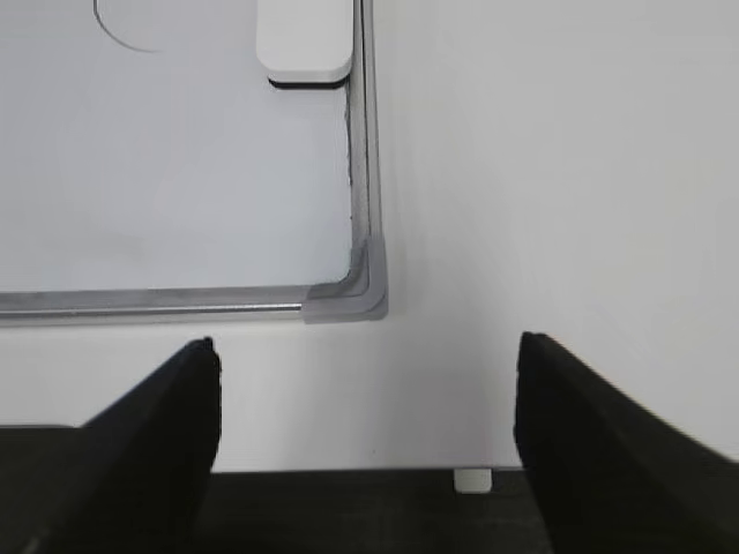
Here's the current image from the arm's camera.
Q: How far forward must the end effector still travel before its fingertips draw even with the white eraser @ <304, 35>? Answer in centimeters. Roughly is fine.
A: 29
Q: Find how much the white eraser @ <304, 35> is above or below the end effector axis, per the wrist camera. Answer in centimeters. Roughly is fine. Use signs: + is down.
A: -5
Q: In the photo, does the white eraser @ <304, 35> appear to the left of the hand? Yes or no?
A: yes
